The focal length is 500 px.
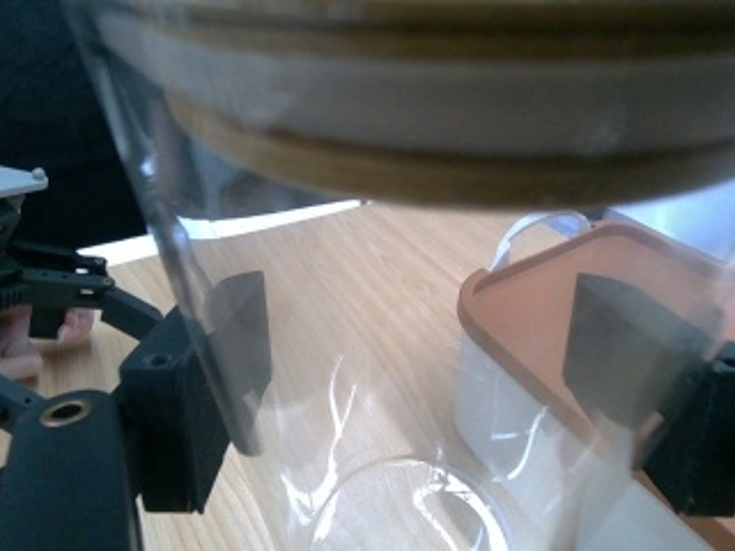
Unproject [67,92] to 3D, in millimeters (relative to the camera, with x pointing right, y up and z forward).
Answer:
(-594, 363, 990)

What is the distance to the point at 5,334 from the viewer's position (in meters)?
0.304

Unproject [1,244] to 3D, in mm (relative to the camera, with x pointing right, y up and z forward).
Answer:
(-202, 17, 276)

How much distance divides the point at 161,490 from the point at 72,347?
0.346 m

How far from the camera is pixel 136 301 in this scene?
0.307m

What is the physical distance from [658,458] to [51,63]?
3.852 feet

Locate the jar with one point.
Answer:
(393, 379)

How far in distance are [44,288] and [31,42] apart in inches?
34.77

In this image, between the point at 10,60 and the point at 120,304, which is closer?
the point at 120,304

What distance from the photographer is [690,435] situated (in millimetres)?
73

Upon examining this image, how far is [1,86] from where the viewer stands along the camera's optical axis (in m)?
0.924

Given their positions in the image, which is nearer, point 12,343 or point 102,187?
point 12,343

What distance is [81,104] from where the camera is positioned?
3.324 feet

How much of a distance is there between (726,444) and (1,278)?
0.328 metres

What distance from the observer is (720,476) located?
73 mm

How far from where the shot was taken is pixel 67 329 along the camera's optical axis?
313 millimetres

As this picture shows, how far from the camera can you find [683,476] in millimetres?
74

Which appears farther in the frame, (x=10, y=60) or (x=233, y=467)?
(x=10, y=60)
